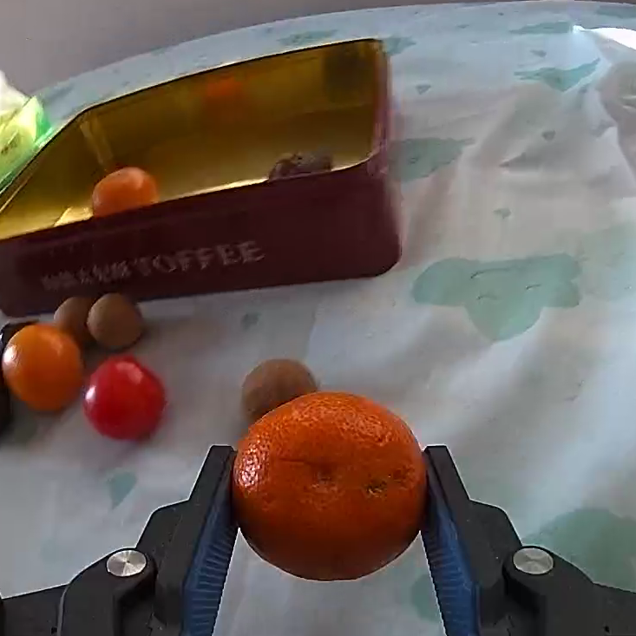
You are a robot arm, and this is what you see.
How wide is the tangerine seen at 329,484 where the fingers would close on it? Use centimeters. Reply in plain English.
Answer:
3.8 centimeters, roughly.
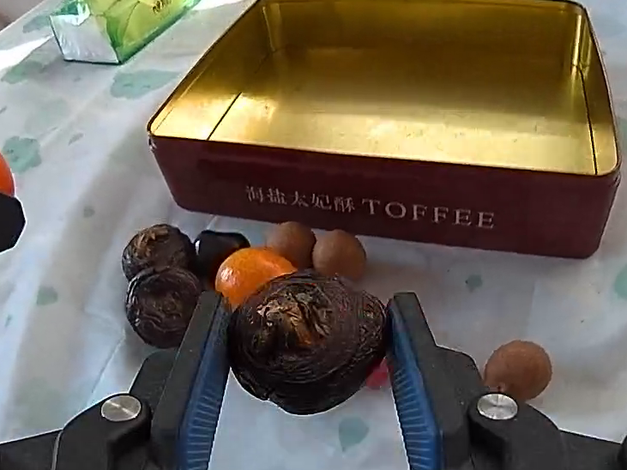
How wide is the dark brown fruit seen at 309,334 where the fingers would close on it? Use centimeters. Reply in plain English.
Answer:
3.2 centimeters, roughly.
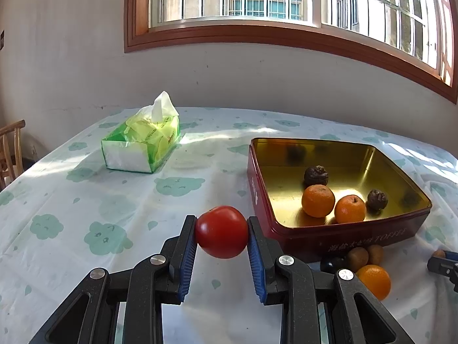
How wide is the red tomato where the fingers would close on it? Use centimeters. Reply in plain English.
Answer:
2.9 centimeters, roughly.
